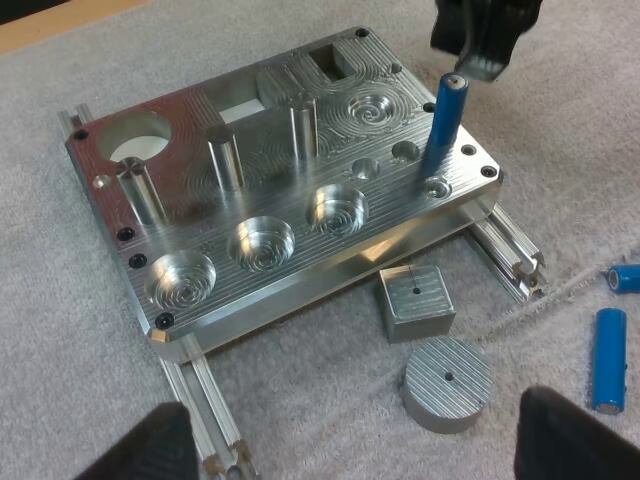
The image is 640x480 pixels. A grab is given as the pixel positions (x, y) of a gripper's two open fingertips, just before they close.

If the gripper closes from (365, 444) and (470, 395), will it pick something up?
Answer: No

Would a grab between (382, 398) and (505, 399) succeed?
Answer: Yes

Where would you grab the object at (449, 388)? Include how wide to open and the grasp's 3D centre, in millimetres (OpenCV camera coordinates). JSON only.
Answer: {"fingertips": [[388, 367], [501, 415]], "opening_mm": 71, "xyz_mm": [67, 84, 368]}

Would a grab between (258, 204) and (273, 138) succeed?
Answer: No

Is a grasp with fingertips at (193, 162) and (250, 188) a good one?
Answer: Yes

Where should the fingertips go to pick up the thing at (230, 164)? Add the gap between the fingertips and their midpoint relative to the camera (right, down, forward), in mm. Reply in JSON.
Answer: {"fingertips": [[197, 174], [257, 162]], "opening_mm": 38, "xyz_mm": [-66, -53, 385]}

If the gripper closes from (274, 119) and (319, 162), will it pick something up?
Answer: Yes

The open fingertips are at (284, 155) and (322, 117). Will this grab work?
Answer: Yes

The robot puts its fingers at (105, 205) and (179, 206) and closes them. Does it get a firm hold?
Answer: Yes

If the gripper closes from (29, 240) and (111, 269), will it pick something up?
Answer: No

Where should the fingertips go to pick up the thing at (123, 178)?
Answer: [[112, 209], [173, 186]]

